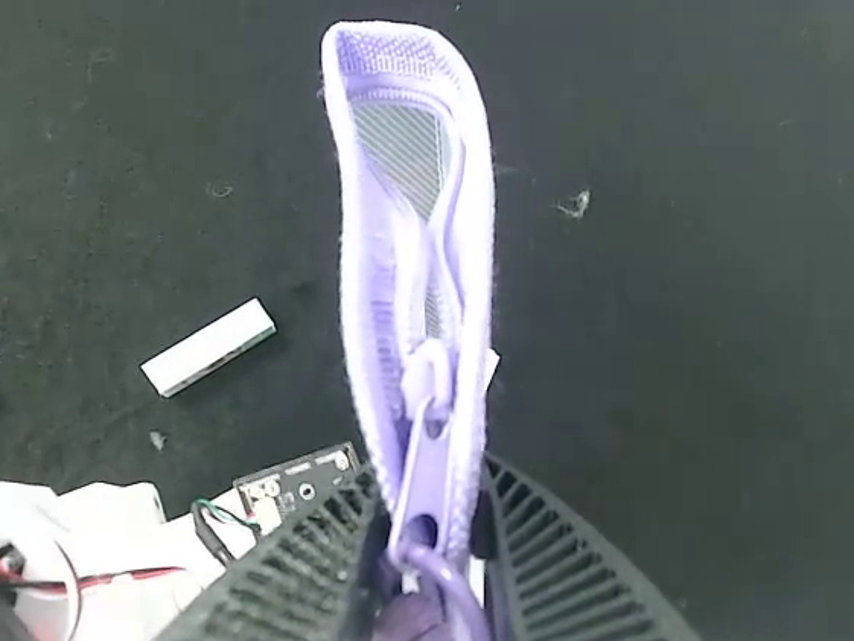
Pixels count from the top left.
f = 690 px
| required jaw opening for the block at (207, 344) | 2 cm. |
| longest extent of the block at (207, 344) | 6 cm. |
